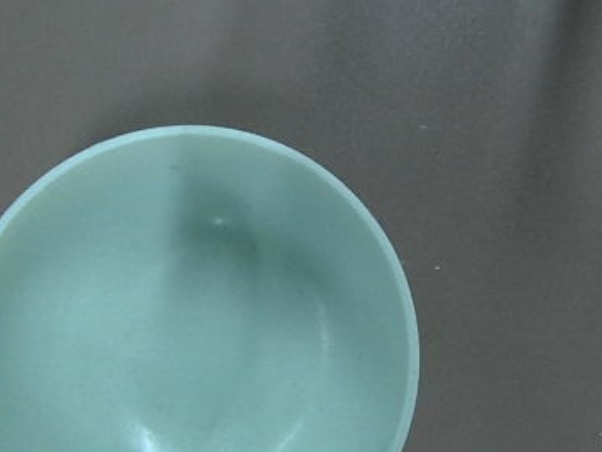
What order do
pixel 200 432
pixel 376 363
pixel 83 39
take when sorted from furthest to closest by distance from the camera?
pixel 83 39, pixel 200 432, pixel 376 363

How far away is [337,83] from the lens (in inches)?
11.50

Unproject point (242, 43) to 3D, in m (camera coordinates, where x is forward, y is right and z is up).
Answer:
(0.295, -0.022, 0.069)

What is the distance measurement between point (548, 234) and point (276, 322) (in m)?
0.104

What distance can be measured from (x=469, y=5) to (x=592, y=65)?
0.052 metres

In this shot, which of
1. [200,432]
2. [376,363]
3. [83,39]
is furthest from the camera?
[83,39]

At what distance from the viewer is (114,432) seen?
271 millimetres

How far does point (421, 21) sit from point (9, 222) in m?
0.164

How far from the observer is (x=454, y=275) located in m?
0.283

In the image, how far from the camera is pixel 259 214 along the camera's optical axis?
26.9 cm

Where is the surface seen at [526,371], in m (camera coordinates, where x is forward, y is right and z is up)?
(0.279, 0.081, -0.052)

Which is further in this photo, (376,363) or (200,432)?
(200,432)

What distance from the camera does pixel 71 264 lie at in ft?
0.865

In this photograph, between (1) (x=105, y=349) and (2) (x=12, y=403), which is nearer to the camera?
(2) (x=12, y=403)

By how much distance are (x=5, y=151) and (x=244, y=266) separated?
98 mm

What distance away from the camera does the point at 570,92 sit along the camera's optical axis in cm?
28.9

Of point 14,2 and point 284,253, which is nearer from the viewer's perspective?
point 284,253

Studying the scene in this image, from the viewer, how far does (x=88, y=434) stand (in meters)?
0.268

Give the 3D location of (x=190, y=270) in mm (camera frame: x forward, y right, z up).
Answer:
(280, -39, -16)

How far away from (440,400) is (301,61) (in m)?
0.134

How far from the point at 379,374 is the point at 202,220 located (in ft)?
0.273

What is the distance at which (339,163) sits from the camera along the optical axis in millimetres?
289

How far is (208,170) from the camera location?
255mm
